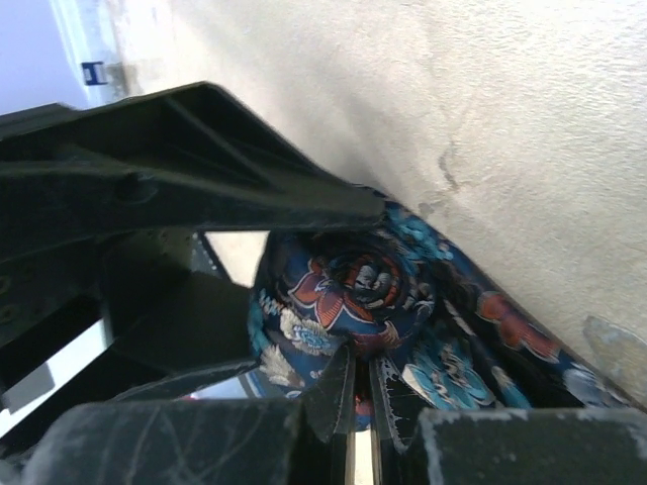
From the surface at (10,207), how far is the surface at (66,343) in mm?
It's about 83 mm.
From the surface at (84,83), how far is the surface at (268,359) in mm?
It's about 536 mm.
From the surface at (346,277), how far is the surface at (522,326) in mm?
It's about 56 mm.
